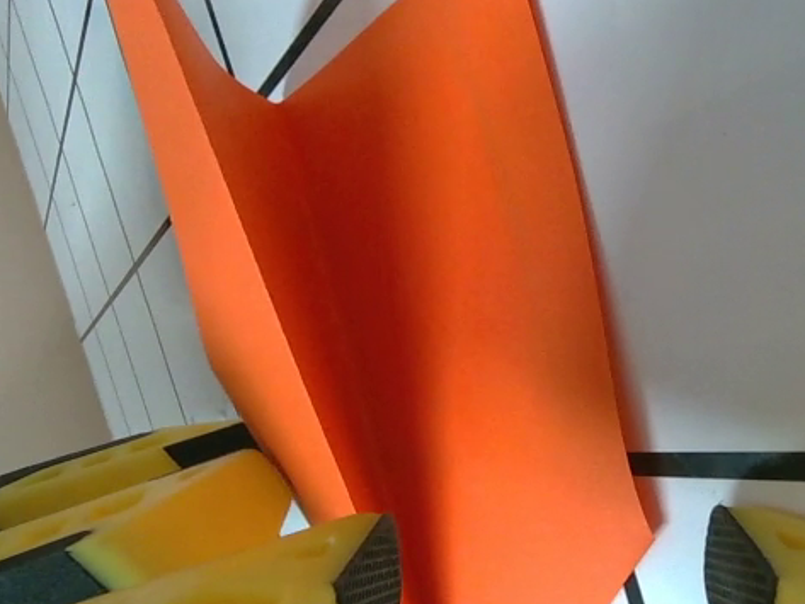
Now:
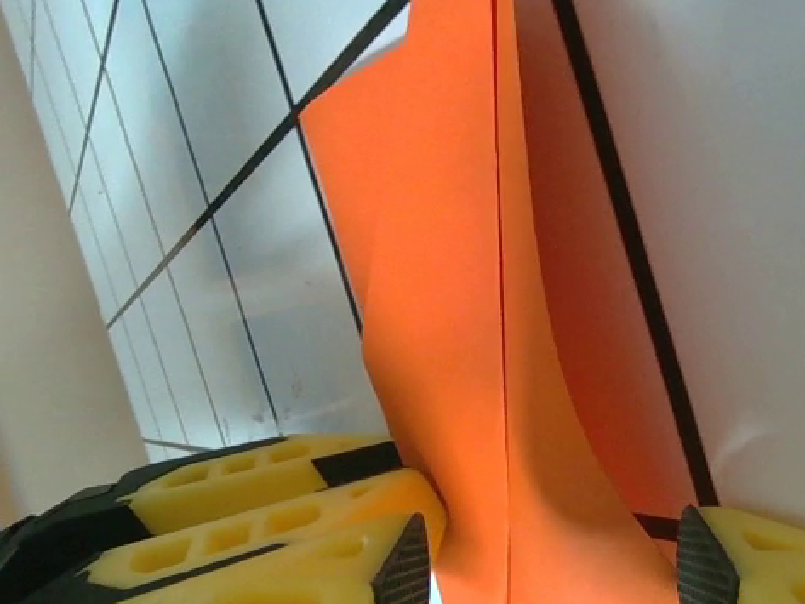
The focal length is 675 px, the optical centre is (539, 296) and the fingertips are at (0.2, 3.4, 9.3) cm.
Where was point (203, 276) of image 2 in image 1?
[170, 279]
